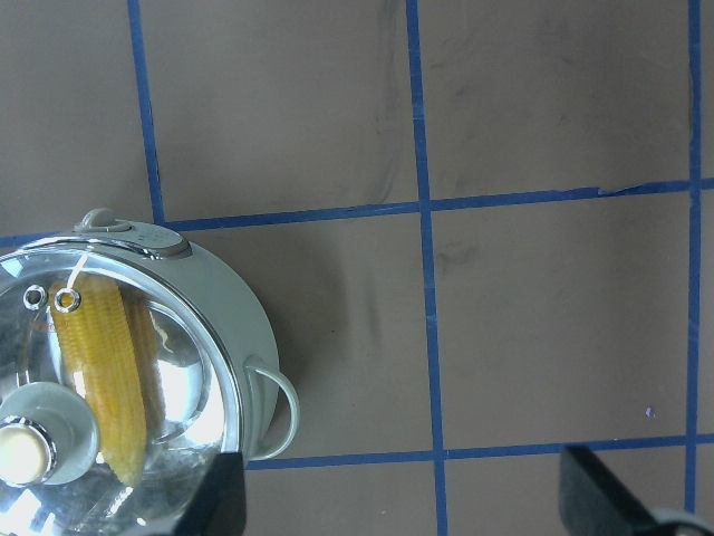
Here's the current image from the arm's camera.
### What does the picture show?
A pale pot with a clear lid and a yellow corn cob inside sits on a grey-brown surface marked with a grid of blue lines, with dark gripper fingers at the bottom edge.

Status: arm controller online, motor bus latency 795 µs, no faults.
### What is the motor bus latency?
The motor bus latency is 795 µs.

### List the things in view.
In view are a lidded pot, a corn cob, blue grid lines on a grey-brown surface, and two dark gripper fingers.

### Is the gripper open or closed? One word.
Open

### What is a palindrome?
A palindrome is a word or phrase that reads the same forwards and backwards.

### What is the current distance between the fingertips and the corn at (106, 370)? [metres]
About 0.320 m straight-line.

